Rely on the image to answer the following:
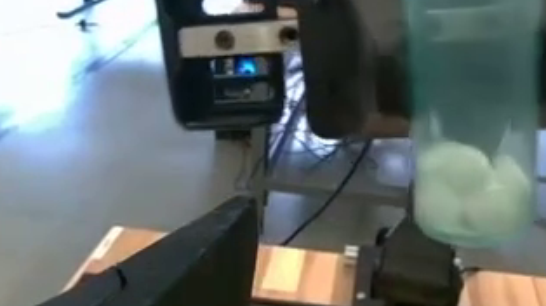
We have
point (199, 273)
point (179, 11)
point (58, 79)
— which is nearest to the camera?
point (199, 273)

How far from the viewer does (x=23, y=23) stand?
154.20 inches

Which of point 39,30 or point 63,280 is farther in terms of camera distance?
point 39,30

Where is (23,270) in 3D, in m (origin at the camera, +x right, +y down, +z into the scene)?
(-0.784, 0.372, 1.956)

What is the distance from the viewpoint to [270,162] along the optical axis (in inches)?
83.30

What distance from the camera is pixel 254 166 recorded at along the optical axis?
2019 millimetres

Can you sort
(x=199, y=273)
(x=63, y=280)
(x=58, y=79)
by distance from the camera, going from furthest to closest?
(x=58, y=79)
(x=63, y=280)
(x=199, y=273)

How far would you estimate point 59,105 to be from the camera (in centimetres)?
296.0

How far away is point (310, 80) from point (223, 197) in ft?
7.134

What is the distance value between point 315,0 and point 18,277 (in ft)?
6.527

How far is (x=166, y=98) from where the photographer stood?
307.8cm

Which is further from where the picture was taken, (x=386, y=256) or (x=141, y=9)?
(x=141, y=9)

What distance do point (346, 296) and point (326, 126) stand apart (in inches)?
22.52

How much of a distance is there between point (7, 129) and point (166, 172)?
81.6 cm

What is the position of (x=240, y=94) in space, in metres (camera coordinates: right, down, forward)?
(-0.010, -0.020, 0.199)

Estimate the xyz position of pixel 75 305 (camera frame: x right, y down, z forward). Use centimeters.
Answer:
(-2.2, 1.7, 6.9)

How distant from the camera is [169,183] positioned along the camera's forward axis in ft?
7.864

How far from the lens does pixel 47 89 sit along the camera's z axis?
3108 millimetres

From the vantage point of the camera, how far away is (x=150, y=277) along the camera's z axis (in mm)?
75

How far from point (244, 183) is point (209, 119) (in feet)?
7.225

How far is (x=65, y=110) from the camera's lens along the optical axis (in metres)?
2.907

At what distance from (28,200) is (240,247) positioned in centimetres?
235.5

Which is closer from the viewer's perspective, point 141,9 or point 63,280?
point 63,280
